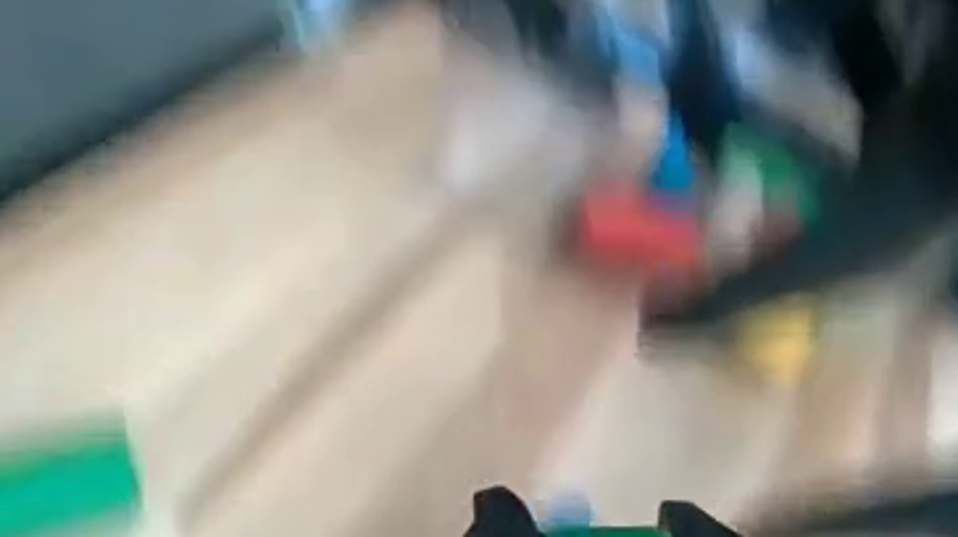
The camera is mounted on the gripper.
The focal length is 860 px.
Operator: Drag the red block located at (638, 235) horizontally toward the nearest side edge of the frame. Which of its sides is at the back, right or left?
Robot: left
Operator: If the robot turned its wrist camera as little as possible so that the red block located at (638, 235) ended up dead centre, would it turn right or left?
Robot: right
